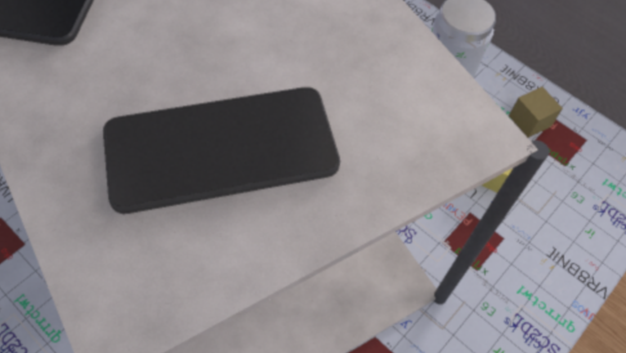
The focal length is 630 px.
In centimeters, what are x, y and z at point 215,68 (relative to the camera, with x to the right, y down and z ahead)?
(-6.7, -7.4, 43.2)

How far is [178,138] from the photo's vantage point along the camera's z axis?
392 millimetres

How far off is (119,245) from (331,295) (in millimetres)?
321

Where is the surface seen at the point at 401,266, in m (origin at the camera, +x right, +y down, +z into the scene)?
(0.092, 0.094, 0.665)

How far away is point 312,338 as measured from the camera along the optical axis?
62.2 centimetres

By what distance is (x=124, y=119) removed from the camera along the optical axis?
0.397 metres

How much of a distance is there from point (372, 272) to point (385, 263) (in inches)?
0.69

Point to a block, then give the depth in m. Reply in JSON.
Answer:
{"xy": [535, 111], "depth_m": 0.740}

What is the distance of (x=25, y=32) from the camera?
16.86 inches

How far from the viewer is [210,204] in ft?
1.244

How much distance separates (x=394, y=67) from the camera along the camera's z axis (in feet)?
1.446

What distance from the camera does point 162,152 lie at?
1.266 ft

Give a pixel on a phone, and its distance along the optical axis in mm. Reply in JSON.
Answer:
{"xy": [217, 150], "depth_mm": 389}

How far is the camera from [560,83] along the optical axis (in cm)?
106.3
